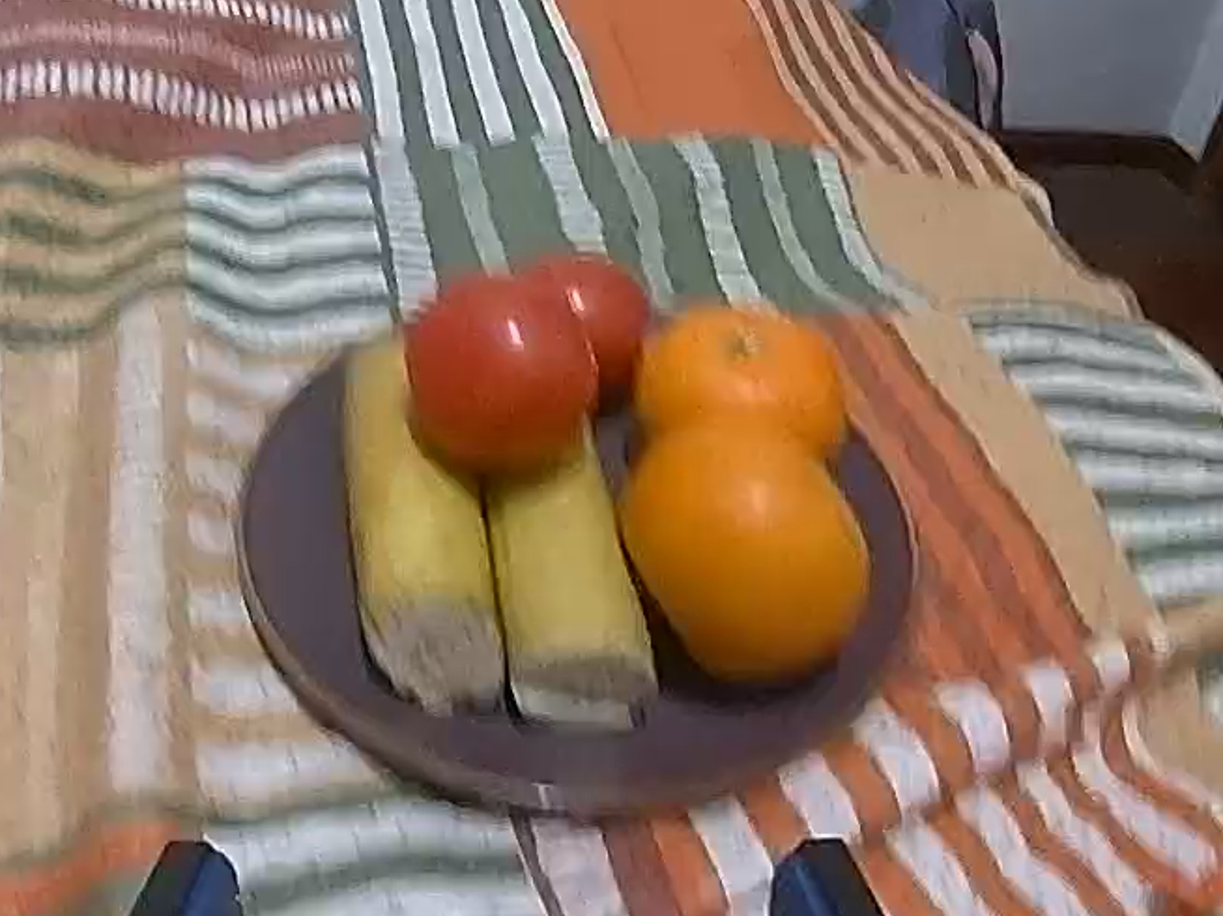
Input: Planning a pinch grasp on the orange at [743, 535]: how wide is it? Give it in cm. A rough figure will do.
Output: Approximately 5 cm.
Input: Could a parallel gripper set to 10 cm close around the red tomato at [503, 374]? Reply YES or NO.
Output: YES.
Input: If I drew a straight line from the dark plate at [711, 737] to the red tomato at [503, 374], how long would it be? Give it in cm. A rough figure will do.
Output: Approximately 10 cm.
Input: Compute the depth of the orange at [743, 535] in camera coordinates. Give it in cm. A rough figure will do.
Output: Approximately 27 cm.
